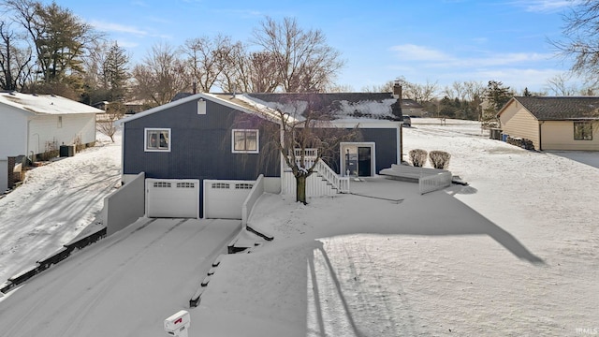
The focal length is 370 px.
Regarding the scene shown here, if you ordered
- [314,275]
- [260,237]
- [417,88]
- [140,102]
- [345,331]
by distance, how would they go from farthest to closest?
[417,88], [140,102], [260,237], [314,275], [345,331]

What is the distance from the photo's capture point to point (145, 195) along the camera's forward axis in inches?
685

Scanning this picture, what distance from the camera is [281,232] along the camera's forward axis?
494 inches

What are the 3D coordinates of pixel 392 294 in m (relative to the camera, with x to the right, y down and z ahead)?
(1.93, 2.61, 7.62)

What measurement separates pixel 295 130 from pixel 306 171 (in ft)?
6.30

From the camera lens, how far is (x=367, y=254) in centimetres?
967

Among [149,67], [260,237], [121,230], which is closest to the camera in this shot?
[260,237]

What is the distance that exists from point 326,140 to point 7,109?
707 inches

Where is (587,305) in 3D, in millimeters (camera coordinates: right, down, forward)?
(5290, 2520, 6746)

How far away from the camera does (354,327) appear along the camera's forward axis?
6.77m

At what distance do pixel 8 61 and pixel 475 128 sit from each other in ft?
181

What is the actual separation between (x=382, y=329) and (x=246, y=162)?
38.3 ft

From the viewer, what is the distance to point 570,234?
10492 mm

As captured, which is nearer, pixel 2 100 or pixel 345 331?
pixel 345 331

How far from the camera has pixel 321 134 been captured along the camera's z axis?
1691cm

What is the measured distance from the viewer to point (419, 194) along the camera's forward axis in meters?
15.9

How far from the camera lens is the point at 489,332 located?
6195 mm

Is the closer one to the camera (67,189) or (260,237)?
(260,237)

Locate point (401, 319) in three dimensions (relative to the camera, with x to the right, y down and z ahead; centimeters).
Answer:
(189, 279, 677)

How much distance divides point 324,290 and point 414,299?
1.96 meters

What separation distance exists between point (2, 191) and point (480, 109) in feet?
209

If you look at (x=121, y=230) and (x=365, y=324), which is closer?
(x=365, y=324)

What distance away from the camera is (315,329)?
6.94 meters
